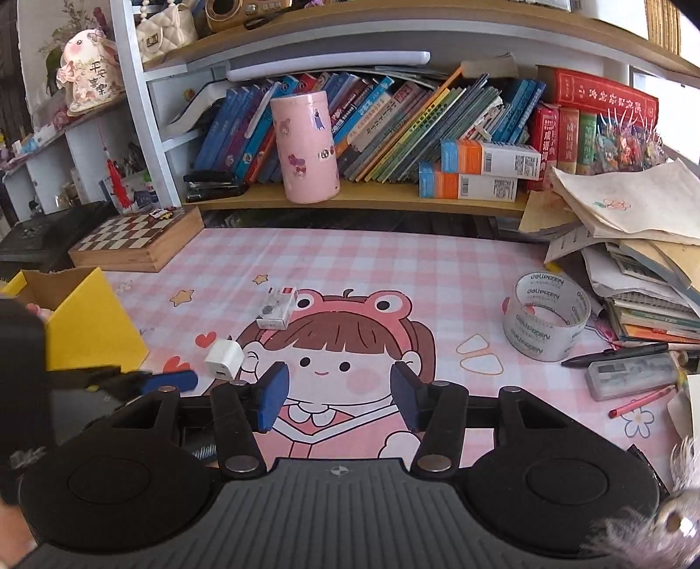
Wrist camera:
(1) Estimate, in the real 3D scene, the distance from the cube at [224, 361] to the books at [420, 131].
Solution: The distance is about 15.9 in.
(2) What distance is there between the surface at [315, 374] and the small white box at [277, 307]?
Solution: Close to 3.4 in.
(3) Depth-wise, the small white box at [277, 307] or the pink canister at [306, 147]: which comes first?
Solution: the small white box
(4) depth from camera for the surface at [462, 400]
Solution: I'd say 3.1 in.
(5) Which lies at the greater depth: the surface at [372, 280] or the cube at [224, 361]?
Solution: Looks like the surface at [372, 280].
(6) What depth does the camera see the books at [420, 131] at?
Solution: Its depth is about 17.0 in.
